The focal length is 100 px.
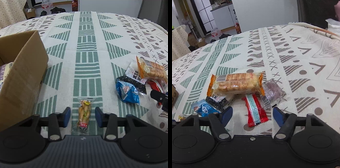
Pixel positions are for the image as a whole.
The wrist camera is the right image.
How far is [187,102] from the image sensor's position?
0.22 metres

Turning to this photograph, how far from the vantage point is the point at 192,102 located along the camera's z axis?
216mm

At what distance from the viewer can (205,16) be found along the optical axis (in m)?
2.24

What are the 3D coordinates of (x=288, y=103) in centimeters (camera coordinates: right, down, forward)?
(5.8, 3.5, 16.3)

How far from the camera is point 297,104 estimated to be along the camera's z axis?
0.515 ft

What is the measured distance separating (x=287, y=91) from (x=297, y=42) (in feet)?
0.68

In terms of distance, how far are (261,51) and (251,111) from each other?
212 millimetres

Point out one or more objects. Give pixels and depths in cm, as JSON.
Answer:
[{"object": "black-and-white packet", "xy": [217, 102], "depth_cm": 16.6}, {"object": "blue packet", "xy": [205, 109], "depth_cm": 15.7}, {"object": "purple wrapped snack", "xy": [272, 93], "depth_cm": 16.8}, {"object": "orange-ended biscuit pack", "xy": [235, 83], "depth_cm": 16.1}]

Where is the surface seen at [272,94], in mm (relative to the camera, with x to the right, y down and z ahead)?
(28, 18, 168)

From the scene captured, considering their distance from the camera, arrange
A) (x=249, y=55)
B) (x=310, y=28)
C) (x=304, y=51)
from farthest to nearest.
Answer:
(x=310, y=28), (x=249, y=55), (x=304, y=51)

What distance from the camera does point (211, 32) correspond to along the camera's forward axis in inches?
84.09

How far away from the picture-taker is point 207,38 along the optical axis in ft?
7.53

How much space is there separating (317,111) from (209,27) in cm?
355.9

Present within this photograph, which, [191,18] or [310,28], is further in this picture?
[191,18]

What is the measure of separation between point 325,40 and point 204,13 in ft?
11.31

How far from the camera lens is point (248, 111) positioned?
16.0 centimetres

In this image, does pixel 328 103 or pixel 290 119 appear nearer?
pixel 290 119

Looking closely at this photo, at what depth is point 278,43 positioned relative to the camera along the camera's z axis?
1.023 feet
